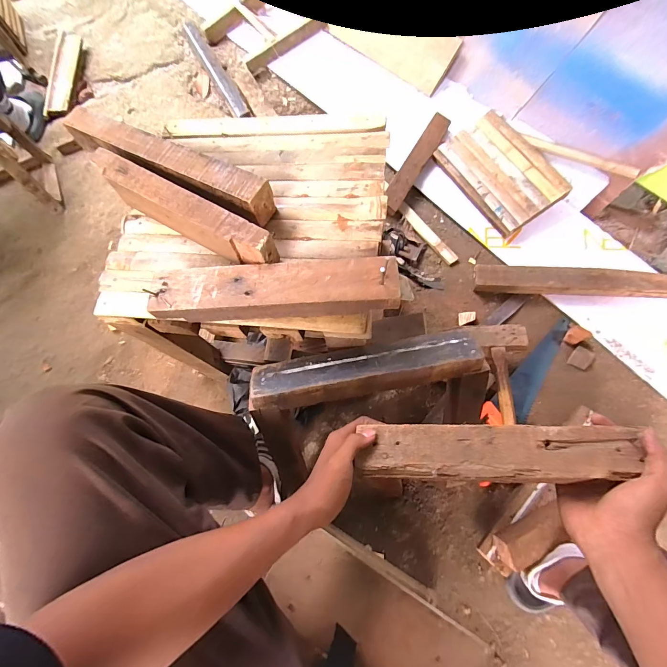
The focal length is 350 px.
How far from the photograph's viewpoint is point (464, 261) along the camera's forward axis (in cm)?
92.7

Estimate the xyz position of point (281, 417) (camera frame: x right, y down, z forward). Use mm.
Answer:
(-71, 115, 477)

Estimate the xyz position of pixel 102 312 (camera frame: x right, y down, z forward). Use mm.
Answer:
(-320, -29, 482)

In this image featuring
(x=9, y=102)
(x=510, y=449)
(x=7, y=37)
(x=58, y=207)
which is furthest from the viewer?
(x=7, y=37)

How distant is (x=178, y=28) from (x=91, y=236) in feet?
3.567

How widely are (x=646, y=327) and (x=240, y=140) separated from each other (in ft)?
3.171

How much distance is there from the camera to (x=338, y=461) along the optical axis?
0.368 meters

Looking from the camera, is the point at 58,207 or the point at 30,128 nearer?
the point at 58,207

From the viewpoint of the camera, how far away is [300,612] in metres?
0.447

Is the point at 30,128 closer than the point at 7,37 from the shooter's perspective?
Yes

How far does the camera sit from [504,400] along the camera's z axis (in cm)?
71.7

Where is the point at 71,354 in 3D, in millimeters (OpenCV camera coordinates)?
(-682, 54, 908)

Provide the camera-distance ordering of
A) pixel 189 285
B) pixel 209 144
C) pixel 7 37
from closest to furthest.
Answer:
pixel 189 285 → pixel 209 144 → pixel 7 37

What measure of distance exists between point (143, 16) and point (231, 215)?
186.6 centimetres

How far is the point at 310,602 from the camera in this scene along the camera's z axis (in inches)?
17.71

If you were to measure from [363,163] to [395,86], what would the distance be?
2.859 feet

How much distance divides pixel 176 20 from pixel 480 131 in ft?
4.817

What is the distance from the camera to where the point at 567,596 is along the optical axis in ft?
1.762

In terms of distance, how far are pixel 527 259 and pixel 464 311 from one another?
0.220m

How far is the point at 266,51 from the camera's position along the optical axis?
4.252 ft

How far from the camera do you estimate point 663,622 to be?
0.269 metres

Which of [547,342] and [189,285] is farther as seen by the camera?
[547,342]

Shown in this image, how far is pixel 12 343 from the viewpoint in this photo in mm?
923
